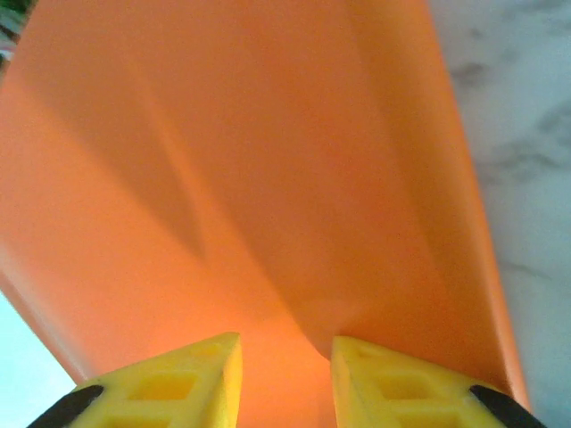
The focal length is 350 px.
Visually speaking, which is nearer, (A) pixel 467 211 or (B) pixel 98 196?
(A) pixel 467 211

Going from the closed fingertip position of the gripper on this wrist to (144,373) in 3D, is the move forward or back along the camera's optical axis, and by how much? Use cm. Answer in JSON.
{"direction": "back", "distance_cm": 2.4}

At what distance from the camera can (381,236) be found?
67mm

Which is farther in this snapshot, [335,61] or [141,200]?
[141,200]

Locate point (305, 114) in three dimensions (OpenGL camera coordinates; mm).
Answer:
(4, 19, -66)

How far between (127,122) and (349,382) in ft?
0.274

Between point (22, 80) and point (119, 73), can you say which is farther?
point (22, 80)

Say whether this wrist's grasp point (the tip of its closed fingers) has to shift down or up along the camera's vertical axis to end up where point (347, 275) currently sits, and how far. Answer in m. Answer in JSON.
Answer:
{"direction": "up", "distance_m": 0.024}

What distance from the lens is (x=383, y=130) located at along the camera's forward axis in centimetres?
5.9

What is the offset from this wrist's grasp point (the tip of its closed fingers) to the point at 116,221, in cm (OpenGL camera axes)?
(-5.6, 3.5, -2.1)

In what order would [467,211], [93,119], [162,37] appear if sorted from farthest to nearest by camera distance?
[93,119], [162,37], [467,211]

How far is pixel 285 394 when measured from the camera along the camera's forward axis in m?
0.103

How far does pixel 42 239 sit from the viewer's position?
144 millimetres

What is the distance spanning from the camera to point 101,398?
60 mm

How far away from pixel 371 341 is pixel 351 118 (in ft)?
0.170

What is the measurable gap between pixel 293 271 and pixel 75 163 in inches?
3.22

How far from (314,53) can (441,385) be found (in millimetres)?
64

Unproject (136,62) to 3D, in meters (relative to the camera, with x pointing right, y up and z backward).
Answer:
(-0.035, 0.037, -0.083)

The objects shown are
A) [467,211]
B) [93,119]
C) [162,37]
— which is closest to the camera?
[467,211]

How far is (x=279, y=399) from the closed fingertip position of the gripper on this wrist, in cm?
2.3

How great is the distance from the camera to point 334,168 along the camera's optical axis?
0.067 m

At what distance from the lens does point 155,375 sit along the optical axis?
7.0 centimetres

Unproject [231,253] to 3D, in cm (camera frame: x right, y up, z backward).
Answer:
(-1.4, -1.0, -9.2)

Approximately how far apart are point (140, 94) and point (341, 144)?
0.054m

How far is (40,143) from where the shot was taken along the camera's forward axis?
11.8cm

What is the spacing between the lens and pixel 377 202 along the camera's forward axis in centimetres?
6.5

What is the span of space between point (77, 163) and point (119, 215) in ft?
0.072
